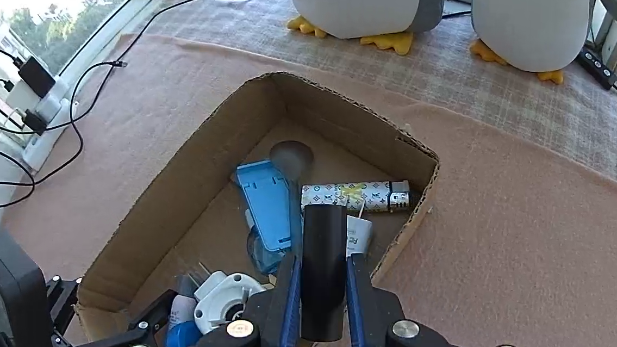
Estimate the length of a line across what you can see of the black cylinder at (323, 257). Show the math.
Physical size ≈ 5.3 cm
Edges: (321, 342), (325, 204)
Size in the image = √((325 - 321)² + (342 - 204)²) = 138 px
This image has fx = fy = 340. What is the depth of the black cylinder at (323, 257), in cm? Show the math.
Distance from the camera = focal length · physical size / size in the image = 340 · 5.3 / 138 = 13.1 cm
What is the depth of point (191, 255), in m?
0.27
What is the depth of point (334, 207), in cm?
12.9
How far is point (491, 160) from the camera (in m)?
0.25
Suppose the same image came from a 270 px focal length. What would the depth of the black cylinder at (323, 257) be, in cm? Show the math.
Distance from the camera = focal length · physical size / size in the image = 270 · 5.3 / 138 = 10.4 cm
